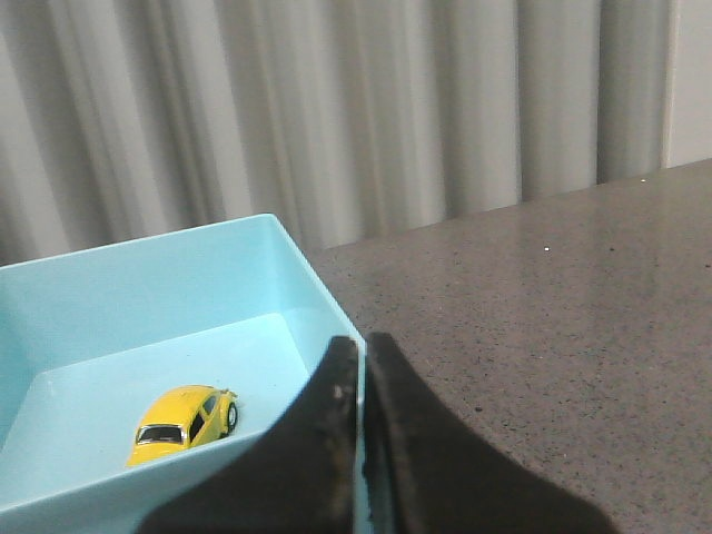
Q1. Do you think the point at column 412, row 148 or the point at column 552, row 349 is closer to the camera?
A1. The point at column 552, row 349.

Q2. Which is further off, the point at column 644, row 514 or the point at column 43, row 353?
A2. The point at column 43, row 353.

Q3. In this picture, how far from the camera is the point at column 584, row 297?
A3. 0.508 metres.

Q4. distance the point at column 6, row 362 and the point at column 412, row 148
A4. 0.495 metres.

Q5. Any idea how far the point at column 43, row 353 is from the point at column 137, row 415?
A5. 0.134 metres.

Q6. Estimate how far from the lens the point at column 6, row 362 is.
A6. 0.429 metres.

Q7. Compute the norm of the vector from the point at column 552, row 349 to the point at column 644, row 514.
A7. 0.158 metres.

Q8. Estimate the distance between the camera and the point at column 137, row 415.
A8. 0.406 metres.

